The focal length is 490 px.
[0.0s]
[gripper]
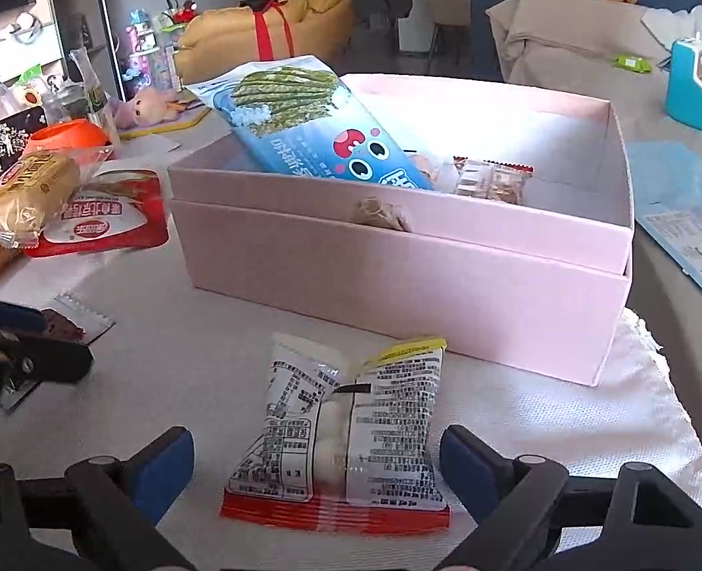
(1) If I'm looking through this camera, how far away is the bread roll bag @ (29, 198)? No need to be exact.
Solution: 25 centimetres.
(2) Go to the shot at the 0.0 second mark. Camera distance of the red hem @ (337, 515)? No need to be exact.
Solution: 14 centimetres.
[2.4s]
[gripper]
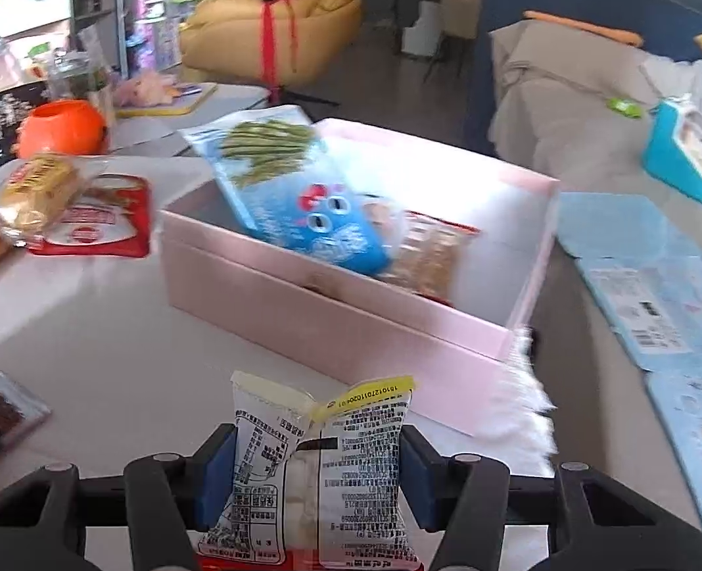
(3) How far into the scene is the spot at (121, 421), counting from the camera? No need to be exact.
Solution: 22 centimetres.
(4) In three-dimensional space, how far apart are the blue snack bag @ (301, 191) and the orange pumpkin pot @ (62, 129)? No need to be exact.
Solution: 52 centimetres.
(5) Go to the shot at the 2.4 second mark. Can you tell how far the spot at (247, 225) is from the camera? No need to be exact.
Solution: 27 centimetres.
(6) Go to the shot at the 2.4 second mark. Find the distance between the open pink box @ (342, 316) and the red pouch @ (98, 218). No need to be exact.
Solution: 22 centimetres.
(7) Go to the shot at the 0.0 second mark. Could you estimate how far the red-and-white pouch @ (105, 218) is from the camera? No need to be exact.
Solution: 29 centimetres.
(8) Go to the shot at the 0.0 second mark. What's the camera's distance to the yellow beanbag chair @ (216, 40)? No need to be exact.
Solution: 157 centimetres.
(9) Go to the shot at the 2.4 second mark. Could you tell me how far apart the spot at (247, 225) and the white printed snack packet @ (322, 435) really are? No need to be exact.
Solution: 17 centimetres.
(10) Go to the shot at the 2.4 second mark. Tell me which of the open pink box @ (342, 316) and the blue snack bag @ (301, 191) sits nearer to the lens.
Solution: The open pink box.
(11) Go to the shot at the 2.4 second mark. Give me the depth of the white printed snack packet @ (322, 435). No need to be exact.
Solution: 12 centimetres.
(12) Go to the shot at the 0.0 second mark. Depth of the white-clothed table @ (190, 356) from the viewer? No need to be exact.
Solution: 20 centimetres.
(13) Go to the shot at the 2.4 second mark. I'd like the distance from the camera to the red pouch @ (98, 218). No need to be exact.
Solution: 33 centimetres.
